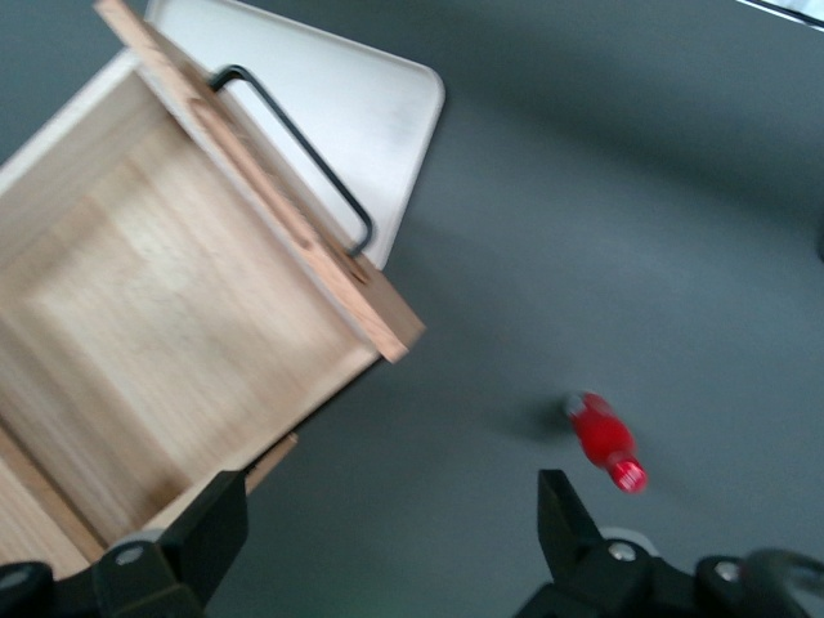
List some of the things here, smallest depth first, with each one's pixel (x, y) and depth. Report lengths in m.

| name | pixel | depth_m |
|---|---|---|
| wooden drawer | [174, 303] | 0.416 |
| red bottle | [605, 440] | 0.480 |
| white tray | [371, 113] | 0.598 |

